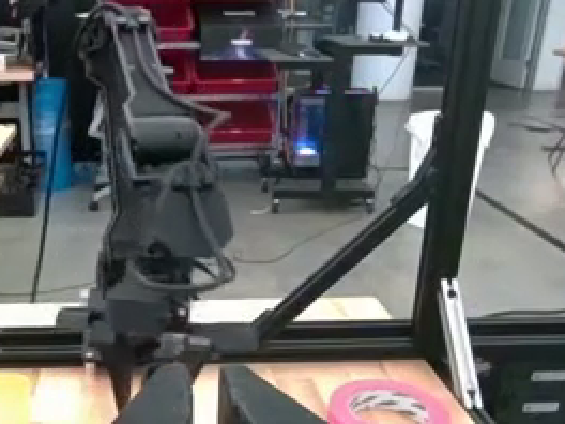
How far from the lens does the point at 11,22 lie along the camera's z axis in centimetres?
387.9

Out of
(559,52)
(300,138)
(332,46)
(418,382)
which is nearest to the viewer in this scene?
(418,382)

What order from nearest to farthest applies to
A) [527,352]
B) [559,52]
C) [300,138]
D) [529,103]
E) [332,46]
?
1. [527,352]
2. [332,46]
3. [300,138]
4. [559,52]
5. [529,103]

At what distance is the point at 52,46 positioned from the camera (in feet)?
13.191

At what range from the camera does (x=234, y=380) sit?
97 millimetres

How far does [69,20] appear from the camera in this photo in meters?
4.008

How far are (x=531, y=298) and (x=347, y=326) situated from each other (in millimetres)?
2398

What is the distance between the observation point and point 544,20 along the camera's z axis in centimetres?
565.8

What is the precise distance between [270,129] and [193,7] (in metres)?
0.820

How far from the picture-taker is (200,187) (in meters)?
0.549

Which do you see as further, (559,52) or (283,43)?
(559,52)

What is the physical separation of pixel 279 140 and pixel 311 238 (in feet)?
2.386

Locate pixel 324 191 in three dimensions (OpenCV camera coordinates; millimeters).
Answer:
(209, -106, 4027)

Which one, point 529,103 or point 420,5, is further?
point 529,103

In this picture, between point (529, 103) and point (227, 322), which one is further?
point (529, 103)

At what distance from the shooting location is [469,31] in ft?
2.549

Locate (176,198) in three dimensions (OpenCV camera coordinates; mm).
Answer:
(-84, -11, 538)

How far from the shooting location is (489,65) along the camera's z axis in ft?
2.585

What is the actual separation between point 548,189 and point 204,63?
7.328 feet

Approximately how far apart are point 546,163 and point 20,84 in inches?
140.86

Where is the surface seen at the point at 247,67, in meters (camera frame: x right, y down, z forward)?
(-0.224, -0.821, 4.104)

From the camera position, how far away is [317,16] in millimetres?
4059

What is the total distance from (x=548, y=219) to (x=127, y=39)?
3705 millimetres
